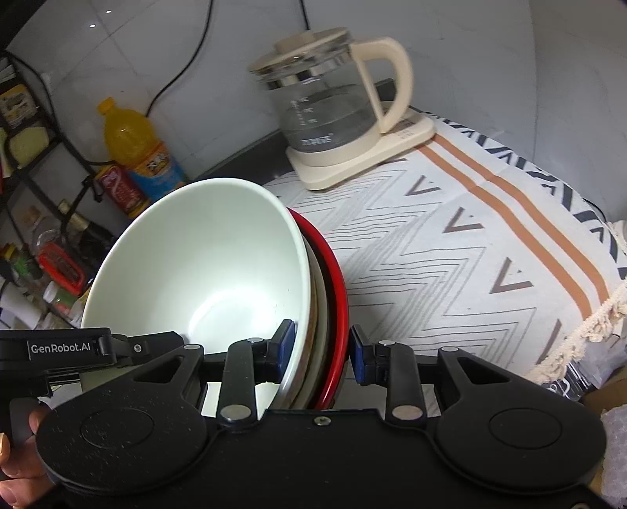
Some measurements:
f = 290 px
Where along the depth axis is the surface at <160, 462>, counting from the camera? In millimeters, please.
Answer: About 37 mm.
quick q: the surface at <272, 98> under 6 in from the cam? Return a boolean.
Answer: False
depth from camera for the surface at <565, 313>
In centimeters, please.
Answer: About 19.5 cm.
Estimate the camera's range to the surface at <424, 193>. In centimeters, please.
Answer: About 34.2 cm.
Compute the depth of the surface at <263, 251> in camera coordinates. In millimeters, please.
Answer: About 155 mm.
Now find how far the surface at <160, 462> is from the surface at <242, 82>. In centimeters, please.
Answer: About 53.5 cm.
